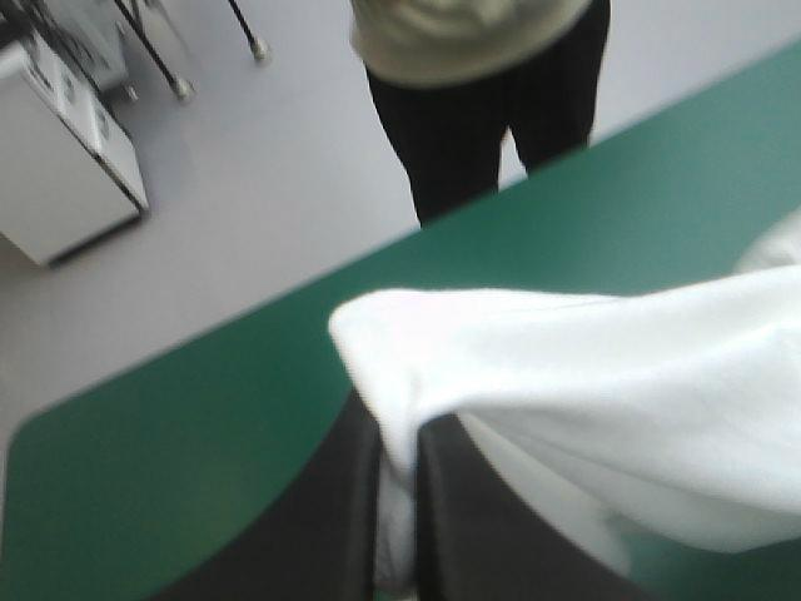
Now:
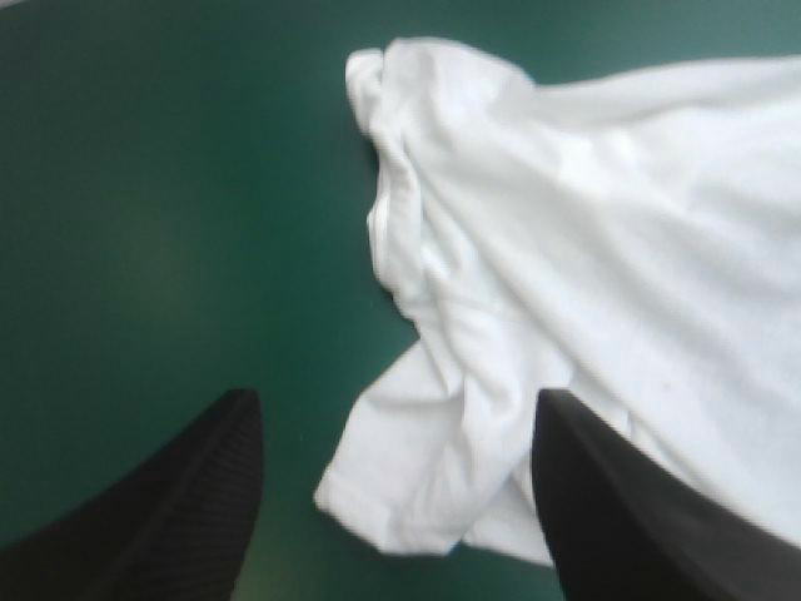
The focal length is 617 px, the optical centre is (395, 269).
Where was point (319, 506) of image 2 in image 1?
out of view
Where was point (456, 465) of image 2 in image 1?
out of view
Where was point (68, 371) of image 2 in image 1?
out of view
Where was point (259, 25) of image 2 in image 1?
[329, 353]
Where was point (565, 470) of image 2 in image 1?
on the gripper
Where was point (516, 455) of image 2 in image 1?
out of view
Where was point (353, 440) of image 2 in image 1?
out of view
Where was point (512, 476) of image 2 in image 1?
out of view
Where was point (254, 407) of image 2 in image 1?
on the gripper
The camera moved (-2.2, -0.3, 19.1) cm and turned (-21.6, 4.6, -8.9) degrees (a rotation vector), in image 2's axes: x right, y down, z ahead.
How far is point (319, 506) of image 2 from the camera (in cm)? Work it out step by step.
Same point in image 1: out of view, so can't triangulate
Depth: about 29.3 cm
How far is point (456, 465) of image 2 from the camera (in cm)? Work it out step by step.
Same point in image 1: out of view, so can't triangulate
Depth: about 28.4 cm
